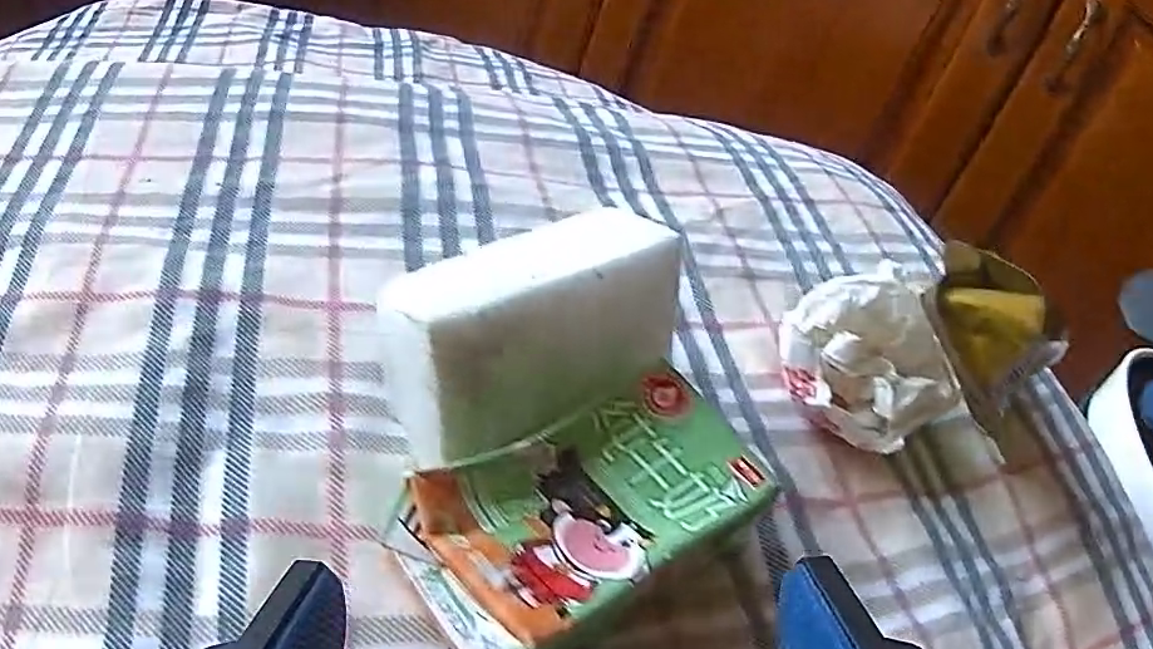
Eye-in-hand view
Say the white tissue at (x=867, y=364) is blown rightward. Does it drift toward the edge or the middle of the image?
The edge.
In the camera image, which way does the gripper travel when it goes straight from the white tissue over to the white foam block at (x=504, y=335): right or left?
Left.
